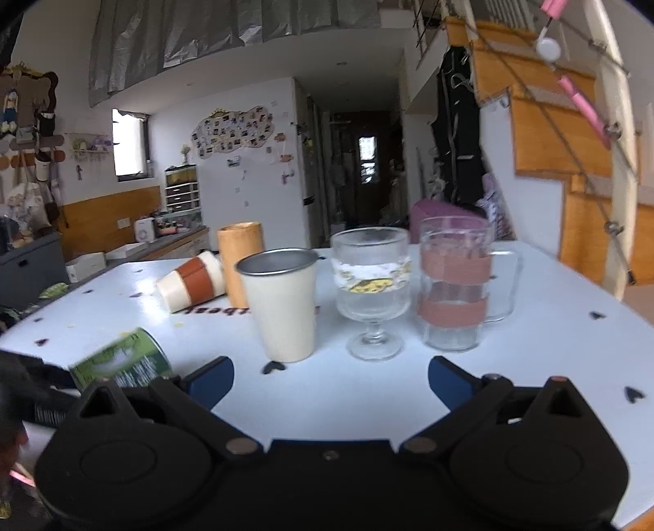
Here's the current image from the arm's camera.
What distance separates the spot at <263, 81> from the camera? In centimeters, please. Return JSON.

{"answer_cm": 249.4}

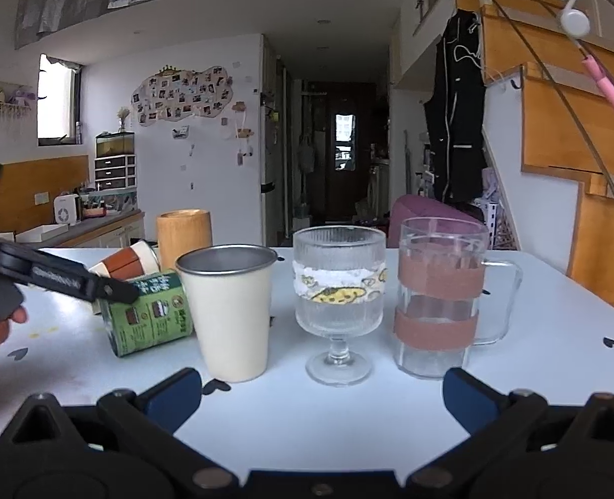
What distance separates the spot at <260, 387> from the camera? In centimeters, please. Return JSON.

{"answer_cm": 29.0}

